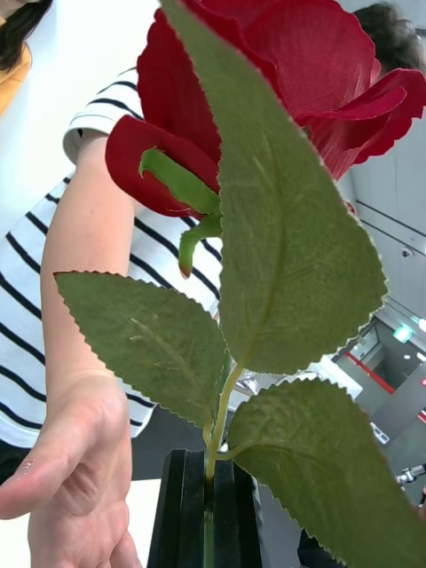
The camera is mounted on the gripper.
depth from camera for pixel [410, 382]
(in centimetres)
Roughly 481.6 cm from the viewpoint.

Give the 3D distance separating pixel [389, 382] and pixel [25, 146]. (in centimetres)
roughly 521.3 cm

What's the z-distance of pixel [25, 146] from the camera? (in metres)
About 1.479 m from the camera.

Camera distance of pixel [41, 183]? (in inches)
The depth is 63.9 in.

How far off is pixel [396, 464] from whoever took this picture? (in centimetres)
It's roughly 455.3 cm from the lens.

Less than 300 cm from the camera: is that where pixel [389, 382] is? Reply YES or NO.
NO.

